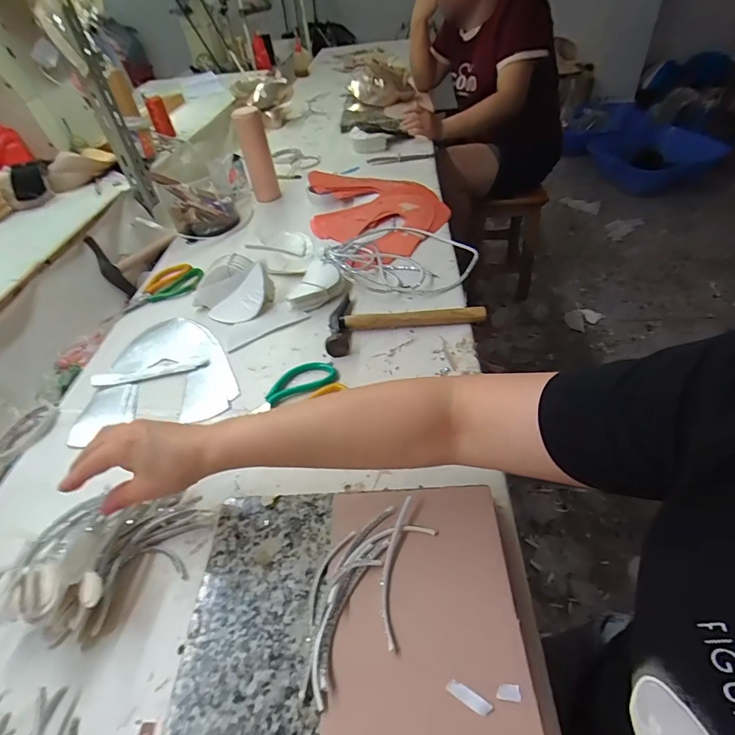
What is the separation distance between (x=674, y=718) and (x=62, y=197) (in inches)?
47.96

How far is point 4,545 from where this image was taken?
459 millimetres

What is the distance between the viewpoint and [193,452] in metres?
0.356

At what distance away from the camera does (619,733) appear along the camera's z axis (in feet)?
1.075

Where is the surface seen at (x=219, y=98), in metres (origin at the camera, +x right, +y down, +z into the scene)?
(-0.493, -0.898, 1.422)

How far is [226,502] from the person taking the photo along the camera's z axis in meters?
0.451

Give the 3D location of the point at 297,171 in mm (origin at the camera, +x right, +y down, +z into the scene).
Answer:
(-191, -539, 1172)

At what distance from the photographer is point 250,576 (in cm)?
39.5

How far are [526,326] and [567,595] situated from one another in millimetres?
1009

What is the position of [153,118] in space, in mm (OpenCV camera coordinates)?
(-571, -662, 1137)

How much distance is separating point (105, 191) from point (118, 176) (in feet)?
0.275

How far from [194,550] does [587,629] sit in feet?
1.391

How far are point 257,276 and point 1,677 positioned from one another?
1.821 feet

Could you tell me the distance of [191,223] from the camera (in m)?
0.931

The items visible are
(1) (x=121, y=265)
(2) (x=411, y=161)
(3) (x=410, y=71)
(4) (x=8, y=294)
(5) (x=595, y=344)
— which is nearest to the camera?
(4) (x=8, y=294)

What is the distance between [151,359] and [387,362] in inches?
14.30

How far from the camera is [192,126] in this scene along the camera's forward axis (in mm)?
1524

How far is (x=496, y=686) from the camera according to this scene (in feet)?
1.045

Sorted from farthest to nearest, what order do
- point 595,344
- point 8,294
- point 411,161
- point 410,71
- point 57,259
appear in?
1. point 595,344
2. point 410,71
3. point 411,161
4. point 57,259
5. point 8,294

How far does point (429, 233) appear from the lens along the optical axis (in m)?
0.862

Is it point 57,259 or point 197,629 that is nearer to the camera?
point 197,629

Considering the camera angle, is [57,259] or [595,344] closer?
[57,259]

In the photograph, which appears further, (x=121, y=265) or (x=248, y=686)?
(x=121, y=265)
